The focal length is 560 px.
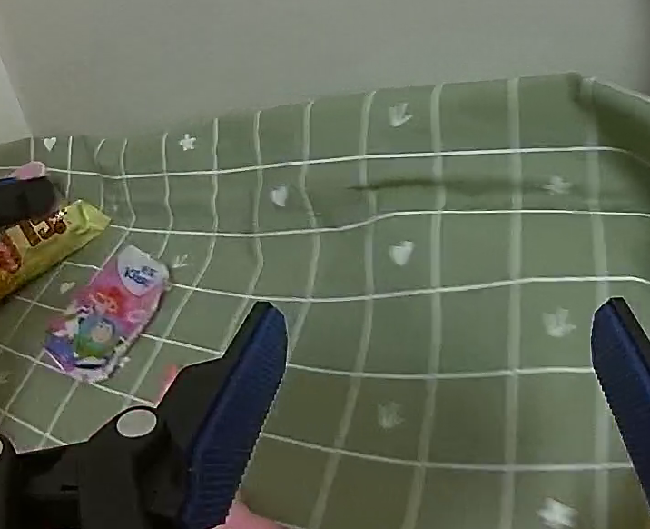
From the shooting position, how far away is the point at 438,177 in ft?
1.087

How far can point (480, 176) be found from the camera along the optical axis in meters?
0.323

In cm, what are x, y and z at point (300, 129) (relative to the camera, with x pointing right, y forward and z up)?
(-1.8, 37.8, 9.1)

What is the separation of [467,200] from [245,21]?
197 mm

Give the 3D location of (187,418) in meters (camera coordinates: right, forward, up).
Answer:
(-0.022, 0.085, -0.024)

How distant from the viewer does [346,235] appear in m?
0.369

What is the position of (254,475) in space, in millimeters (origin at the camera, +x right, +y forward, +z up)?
(-43, 295, -117)

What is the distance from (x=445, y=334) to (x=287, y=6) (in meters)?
0.231

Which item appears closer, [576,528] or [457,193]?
[576,528]

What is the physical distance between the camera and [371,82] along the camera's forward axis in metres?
0.362

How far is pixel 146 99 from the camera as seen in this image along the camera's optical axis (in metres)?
0.446

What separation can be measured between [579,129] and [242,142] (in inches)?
9.56

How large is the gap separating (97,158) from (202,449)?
475 millimetres

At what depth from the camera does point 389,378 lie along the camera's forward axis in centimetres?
31.4

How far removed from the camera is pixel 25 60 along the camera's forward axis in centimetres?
46.9

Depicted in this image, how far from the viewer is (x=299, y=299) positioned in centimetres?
37.6

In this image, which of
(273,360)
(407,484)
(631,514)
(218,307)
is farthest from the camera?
(218,307)

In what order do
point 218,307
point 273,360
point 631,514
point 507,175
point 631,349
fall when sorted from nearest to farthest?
point 631,349, point 273,360, point 631,514, point 507,175, point 218,307

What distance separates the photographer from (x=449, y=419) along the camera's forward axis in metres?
0.282

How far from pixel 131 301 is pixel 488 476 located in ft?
0.916

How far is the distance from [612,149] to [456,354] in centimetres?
14.9

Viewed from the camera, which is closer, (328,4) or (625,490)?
(625,490)
